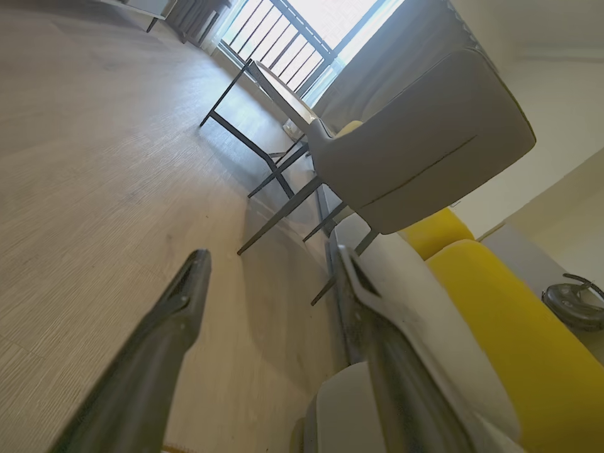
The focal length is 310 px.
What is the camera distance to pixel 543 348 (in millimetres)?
1346

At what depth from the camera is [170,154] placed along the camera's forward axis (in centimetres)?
129.2

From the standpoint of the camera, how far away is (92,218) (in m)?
0.769

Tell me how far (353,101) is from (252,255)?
119.77 inches

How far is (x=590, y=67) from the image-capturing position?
2.725 m

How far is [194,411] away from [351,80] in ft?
12.122

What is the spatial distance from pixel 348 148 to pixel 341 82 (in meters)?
2.962

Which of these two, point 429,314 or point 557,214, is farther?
point 557,214

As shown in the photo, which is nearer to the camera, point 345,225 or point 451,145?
point 451,145

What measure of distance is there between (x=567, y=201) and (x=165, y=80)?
9.832ft

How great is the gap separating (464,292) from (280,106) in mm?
1421

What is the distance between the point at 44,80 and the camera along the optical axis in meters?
0.989

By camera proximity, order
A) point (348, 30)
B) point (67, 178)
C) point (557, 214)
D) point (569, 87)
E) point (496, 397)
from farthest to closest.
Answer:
point (348, 30) > point (569, 87) > point (557, 214) > point (496, 397) > point (67, 178)

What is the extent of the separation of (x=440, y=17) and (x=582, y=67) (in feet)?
4.905

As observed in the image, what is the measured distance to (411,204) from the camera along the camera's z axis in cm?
105.6

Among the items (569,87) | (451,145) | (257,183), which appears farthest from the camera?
(569,87)

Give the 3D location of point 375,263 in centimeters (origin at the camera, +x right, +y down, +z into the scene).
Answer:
(32.4, 16.4, 139.3)

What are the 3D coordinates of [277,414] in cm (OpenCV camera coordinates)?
(-6.3, 48.2, 79.2)

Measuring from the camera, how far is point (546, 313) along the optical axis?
148.1 centimetres

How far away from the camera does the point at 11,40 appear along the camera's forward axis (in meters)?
0.992

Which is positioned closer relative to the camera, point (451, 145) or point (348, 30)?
point (451, 145)

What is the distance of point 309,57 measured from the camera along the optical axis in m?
3.811

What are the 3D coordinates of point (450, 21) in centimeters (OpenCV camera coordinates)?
(168.4, -233.0, 345.4)
